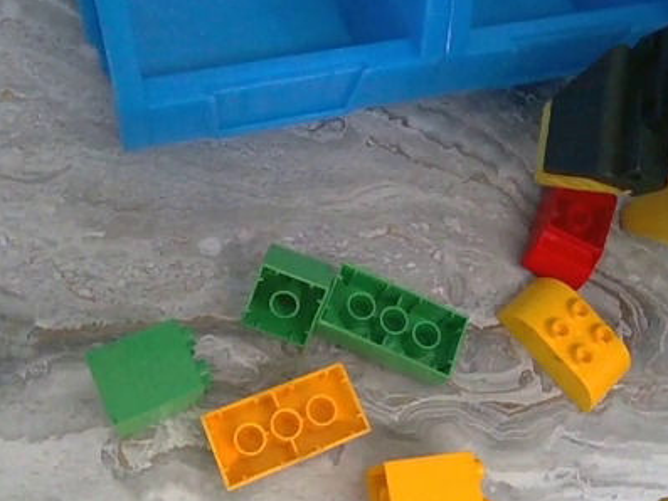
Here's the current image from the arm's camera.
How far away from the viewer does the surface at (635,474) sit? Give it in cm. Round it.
The distance between the lens and the surface at (635,474) is 31 cm.
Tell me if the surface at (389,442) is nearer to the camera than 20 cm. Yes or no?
No
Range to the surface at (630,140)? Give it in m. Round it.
From where the picture was taken, the surface at (630,140) is about 0.27 m away.
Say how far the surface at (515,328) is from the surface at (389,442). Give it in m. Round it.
A string stretched from the surface at (515,328) to the surface at (389,442) would measure 0.08 m.
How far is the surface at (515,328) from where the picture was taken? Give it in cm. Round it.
The camera sees the surface at (515,328) at a depth of 32 cm.
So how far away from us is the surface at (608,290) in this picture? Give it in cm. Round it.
The surface at (608,290) sits 35 cm from the camera.
